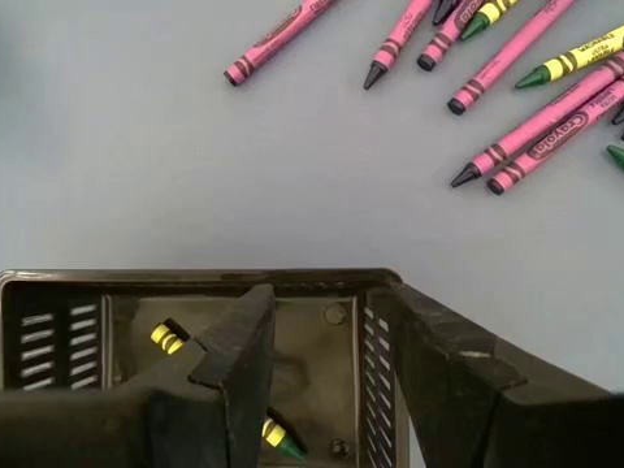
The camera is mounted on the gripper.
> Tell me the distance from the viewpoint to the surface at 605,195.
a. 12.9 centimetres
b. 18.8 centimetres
b
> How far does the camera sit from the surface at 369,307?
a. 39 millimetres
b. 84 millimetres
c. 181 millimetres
c
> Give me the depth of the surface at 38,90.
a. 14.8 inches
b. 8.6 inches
b
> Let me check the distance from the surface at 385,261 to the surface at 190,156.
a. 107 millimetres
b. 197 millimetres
a
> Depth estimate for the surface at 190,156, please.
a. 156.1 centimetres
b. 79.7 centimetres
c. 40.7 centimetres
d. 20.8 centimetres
d
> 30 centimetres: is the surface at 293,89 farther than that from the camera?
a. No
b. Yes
a
